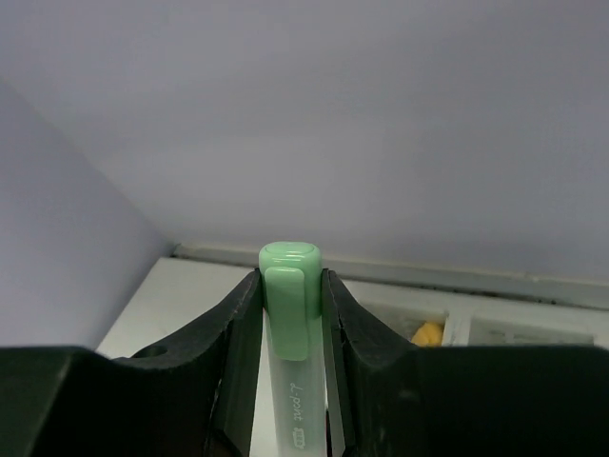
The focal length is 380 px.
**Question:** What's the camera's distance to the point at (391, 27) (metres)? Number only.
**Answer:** 0.272

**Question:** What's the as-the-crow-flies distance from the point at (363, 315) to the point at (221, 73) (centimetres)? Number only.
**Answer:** 33.8

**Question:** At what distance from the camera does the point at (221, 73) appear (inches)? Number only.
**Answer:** 14.5

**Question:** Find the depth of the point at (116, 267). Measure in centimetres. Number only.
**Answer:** 67.2

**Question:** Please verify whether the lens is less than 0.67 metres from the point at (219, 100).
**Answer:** Yes

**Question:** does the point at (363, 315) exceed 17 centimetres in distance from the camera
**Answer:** No

